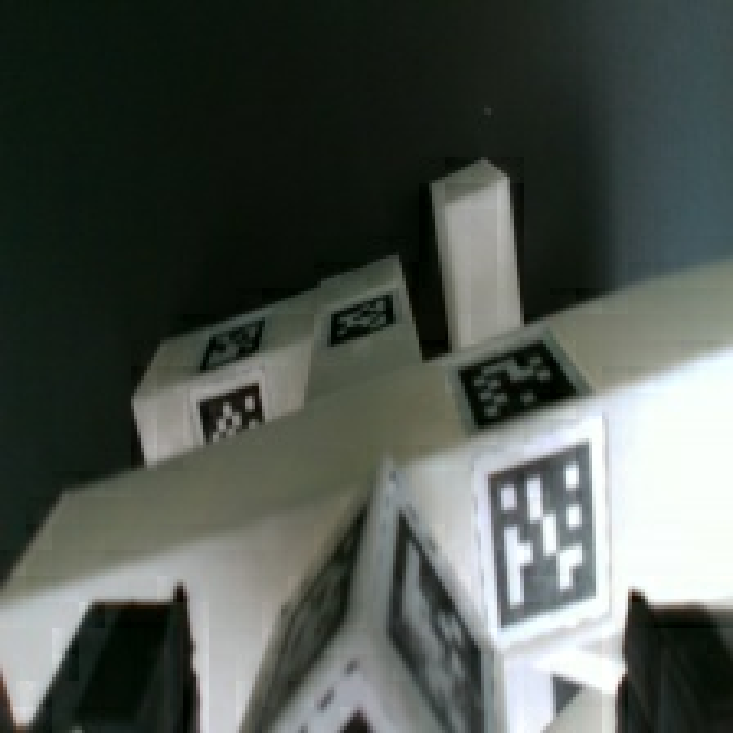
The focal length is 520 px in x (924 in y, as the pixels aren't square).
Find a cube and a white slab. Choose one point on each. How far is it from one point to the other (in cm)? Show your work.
Cube: pixel (384, 636), depth: about 6.8 cm
White slab: pixel (472, 207), depth: about 16.1 cm
Difference across the image: about 5.6 cm
Depth difference = 16.1 - 6.8 = 9.3 cm
Total distance = sqrt(difference across the image^2 + depth difference^2) = sqrt(5.6^2 + 9.3^2) = 10.9 cm
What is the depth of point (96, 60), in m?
0.177
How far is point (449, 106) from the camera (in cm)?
18.5
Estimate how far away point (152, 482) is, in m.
0.121
